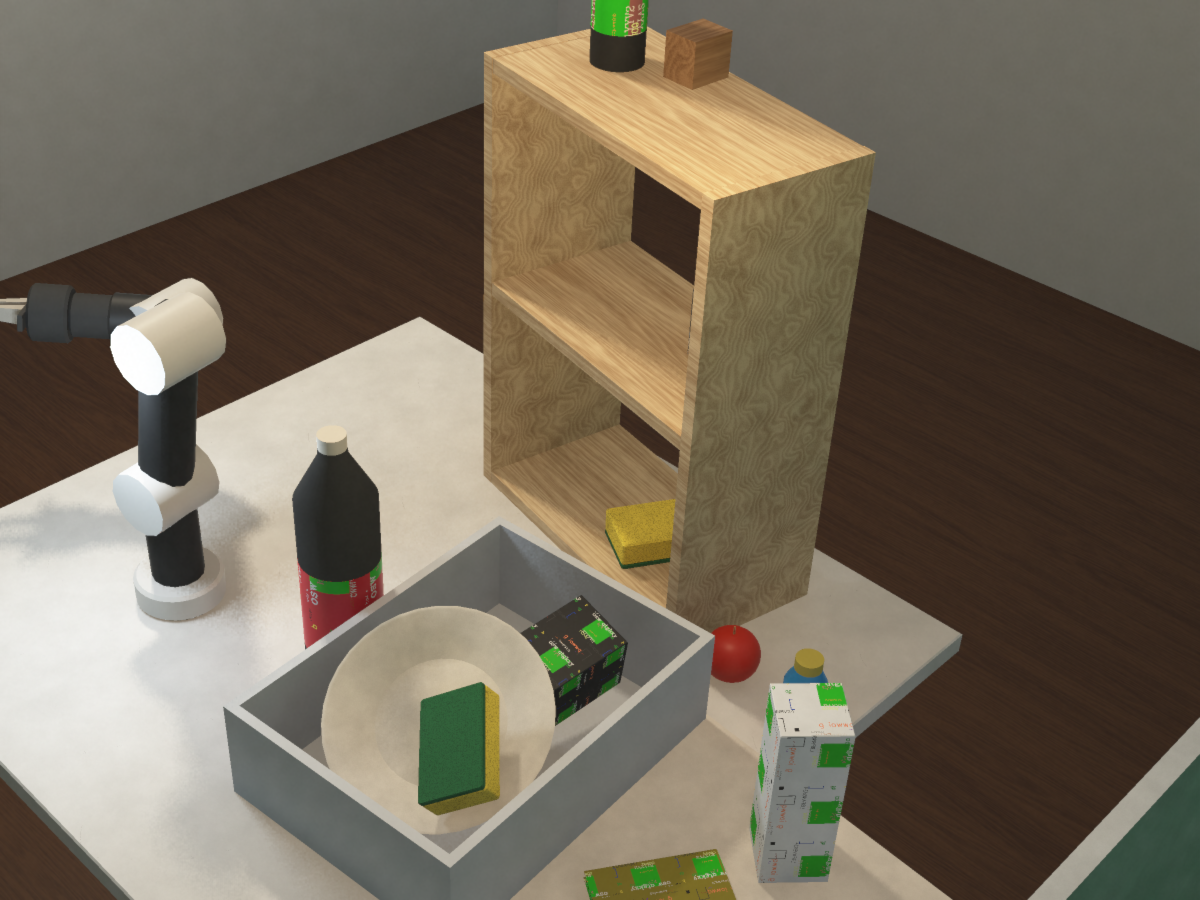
Report the depth value at the bottle near (336, 537). Use meters.
Answer:
1.63
Tell me the distance between the camera and the box near (800, 781). Use meters.
Answer:
1.48
Depth estimate for the surface at (336, 599), please. Use meters.
Answer:
1.68
Is it the case that the surface at (410, 770) lies farther from the camera than the surface at (467, 46)? (Y/N)
Answer:
N
Estimate the true distance between the bottle near (336, 537) and the box near (800, 781). Use meters.
Answer:
0.52
Which one's further back, the plate near (417, 672) or the surface at (942, 419)?
Answer:
surface at (942, 419)
How far from the block near (697, 53) is the plate near (417, 672) (meters)?
Answer:
0.70
Depth estimate for the surface at (703, 510), please. Use meters.
Answer:
1.71
